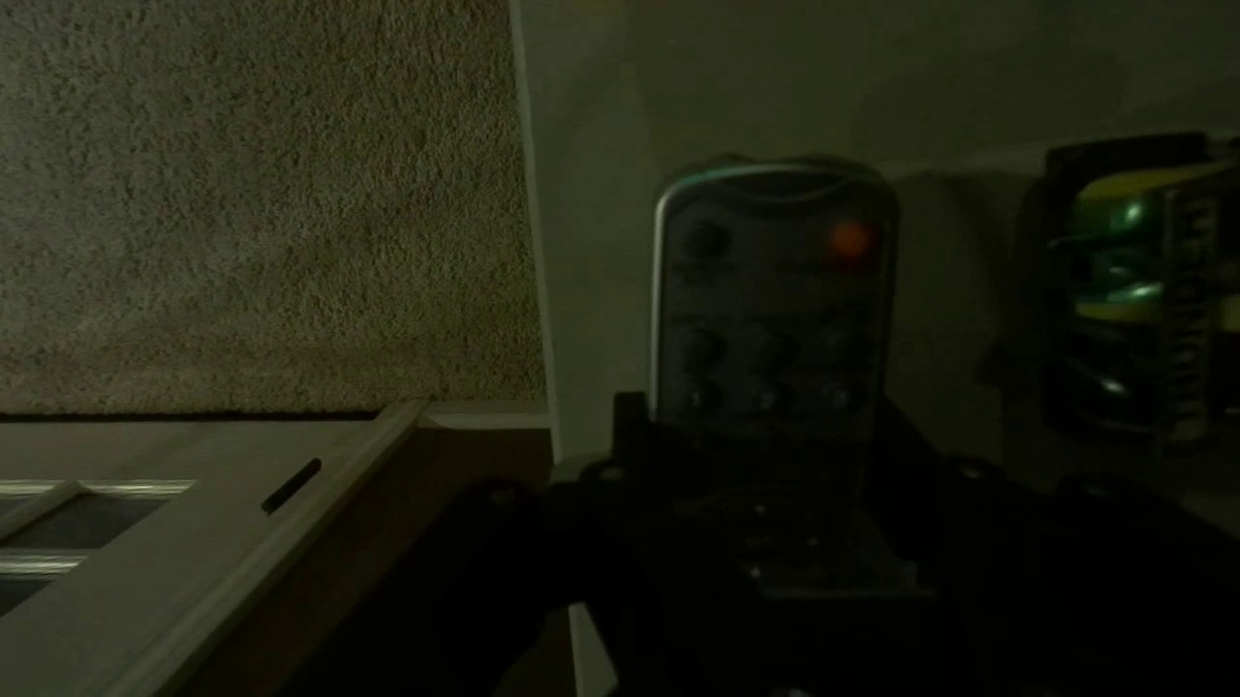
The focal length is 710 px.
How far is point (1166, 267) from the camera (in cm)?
13.1
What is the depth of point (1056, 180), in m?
0.15
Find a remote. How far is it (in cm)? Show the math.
Pixel: (772, 228)
Opposite edges: (650, 368), (882, 377)
Apparent size = √((882 - 650)² + (377 - 368)²) = 232 px
True size ≈ 4.6 cm
Depth = focal length · true size / apparent size = 710 · 4.6 / 232 = 14.1 cm
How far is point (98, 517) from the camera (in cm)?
73.7
